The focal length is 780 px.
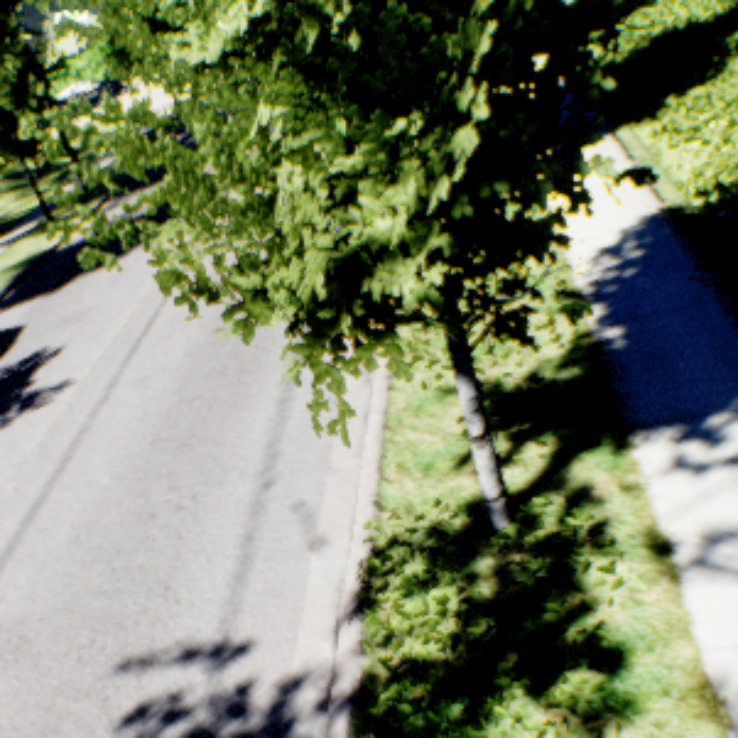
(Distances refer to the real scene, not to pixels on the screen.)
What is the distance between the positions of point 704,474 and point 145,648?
4192mm

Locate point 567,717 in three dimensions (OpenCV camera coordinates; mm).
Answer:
(1057, 1891, 4165)

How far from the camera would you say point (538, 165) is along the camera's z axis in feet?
12.2

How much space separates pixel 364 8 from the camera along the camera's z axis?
279cm

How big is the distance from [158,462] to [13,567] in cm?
184

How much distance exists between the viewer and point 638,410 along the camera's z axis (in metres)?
6.53

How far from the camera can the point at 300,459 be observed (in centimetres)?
743

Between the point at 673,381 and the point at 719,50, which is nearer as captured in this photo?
the point at 673,381

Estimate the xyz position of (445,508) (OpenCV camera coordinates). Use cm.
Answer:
(56, 110, 603)

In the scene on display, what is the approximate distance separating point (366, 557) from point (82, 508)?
353 centimetres

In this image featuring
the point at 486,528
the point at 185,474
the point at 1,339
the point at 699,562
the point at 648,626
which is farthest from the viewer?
the point at 1,339

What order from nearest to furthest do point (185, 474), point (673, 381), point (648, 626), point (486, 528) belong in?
1. point (648, 626)
2. point (486, 528)
3. point (673, 381)
4. point (185, 474)

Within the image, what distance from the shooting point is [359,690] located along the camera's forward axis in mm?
4637

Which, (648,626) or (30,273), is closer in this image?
(648,626)

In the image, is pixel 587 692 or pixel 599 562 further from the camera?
pixel 599 562

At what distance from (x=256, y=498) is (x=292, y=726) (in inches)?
105

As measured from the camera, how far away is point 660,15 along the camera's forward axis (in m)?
18.7

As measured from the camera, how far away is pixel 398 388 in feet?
25.9

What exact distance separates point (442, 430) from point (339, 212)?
134 inches

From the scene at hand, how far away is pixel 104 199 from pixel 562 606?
20399 mm

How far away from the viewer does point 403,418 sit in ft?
24.2

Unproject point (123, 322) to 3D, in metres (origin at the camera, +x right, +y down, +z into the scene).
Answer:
(-4.02, -0.70, 12.58)

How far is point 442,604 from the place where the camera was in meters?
5.07
